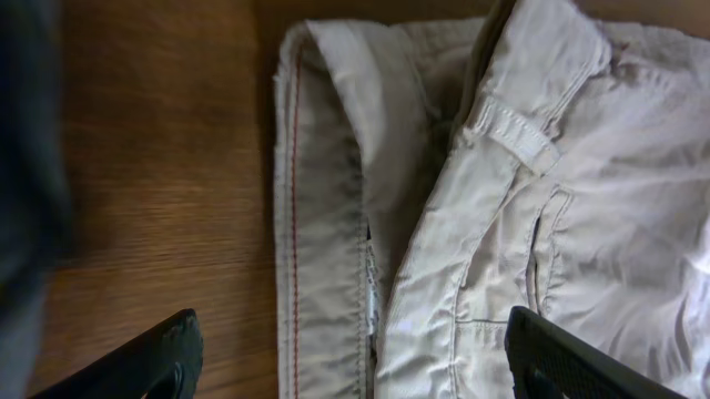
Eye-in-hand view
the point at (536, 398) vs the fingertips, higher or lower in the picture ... lower
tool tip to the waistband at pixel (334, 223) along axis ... 6 cm
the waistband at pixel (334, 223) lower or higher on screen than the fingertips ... higher
